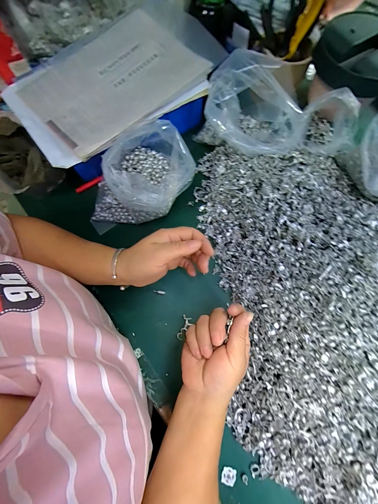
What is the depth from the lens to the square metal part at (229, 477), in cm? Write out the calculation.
Opposite edges: (229, 466), (229, 486)
Actual size across the view ≈ 2.7 cm
Size in the image = 486 - 466 = 20 px
Focal length ≈ 220 px
Distance = focal length * actual size / size in the image = 220 * 2.7 / 20 = 29.7 cm
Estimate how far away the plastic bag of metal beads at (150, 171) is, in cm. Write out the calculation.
Opposite edges: (101, 167), (196, 167)
Actual size across the view ≈ 16.1 cm
Size in the image = 196 - 101 = 95 px
Distance = focal length * actual size / size in the image = 220 * 16.1 / 95 = 37.3 cm
